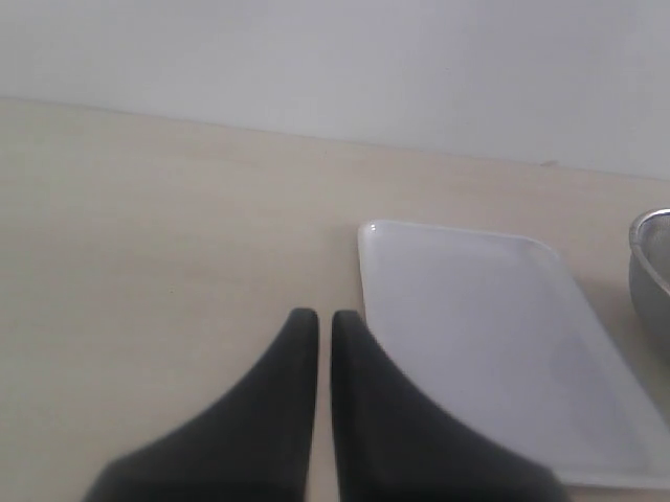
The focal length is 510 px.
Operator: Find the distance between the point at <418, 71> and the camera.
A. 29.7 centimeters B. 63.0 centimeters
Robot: B
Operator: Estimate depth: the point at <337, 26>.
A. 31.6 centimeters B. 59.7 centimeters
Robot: B
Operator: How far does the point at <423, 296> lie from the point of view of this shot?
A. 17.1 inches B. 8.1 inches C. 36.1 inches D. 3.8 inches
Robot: A
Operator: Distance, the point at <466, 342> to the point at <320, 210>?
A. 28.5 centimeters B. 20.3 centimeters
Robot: B
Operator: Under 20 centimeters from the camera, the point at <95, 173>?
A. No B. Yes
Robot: A
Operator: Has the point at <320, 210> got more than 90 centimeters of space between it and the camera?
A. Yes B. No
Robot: B
